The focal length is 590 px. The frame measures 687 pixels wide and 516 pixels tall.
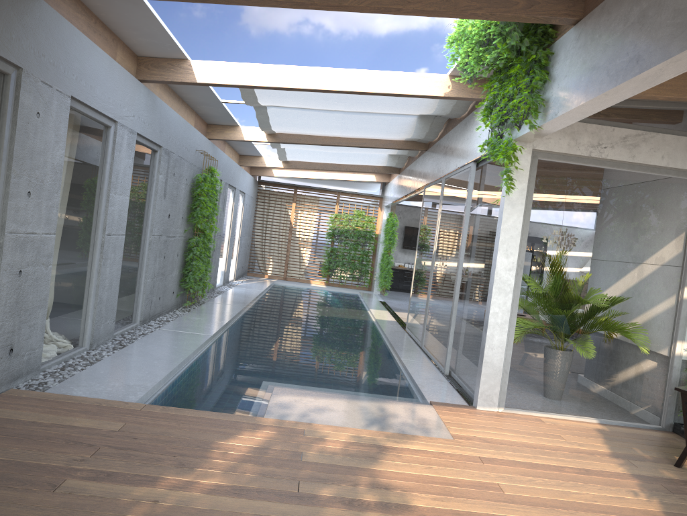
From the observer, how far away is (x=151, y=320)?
867 cm

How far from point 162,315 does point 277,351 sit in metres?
2.30

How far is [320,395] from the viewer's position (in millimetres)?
5778

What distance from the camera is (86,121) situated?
577cm

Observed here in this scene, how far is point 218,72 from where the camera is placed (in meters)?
7.06

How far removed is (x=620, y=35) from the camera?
383 centimetres

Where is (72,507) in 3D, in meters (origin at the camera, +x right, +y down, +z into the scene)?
(-1.38, 1.26, 3.02)

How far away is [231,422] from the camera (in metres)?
4.62

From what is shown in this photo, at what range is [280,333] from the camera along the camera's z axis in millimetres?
9488

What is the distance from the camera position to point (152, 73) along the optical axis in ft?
23.1

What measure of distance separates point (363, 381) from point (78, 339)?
3.15 metres

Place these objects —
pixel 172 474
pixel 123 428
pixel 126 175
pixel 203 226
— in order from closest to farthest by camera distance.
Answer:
pixel 172 474 → pixel 123 428 → pixel 126 175 → pixel 203 226

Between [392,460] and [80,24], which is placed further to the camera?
[80,24]

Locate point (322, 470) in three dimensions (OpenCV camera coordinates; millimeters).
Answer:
(-139, 1393, 3904)

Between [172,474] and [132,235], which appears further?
[132,235]

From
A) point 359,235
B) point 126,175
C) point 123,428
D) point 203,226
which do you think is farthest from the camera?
point 359,235

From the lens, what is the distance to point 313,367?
733 cm

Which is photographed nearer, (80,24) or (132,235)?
(80,24)

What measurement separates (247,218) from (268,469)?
14.3 m

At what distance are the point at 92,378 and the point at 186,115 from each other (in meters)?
5.38

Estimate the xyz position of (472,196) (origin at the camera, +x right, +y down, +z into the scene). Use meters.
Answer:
(1.67, -0.79, 7.67)

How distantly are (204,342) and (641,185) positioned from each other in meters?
5.39

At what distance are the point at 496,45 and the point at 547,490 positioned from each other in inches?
145
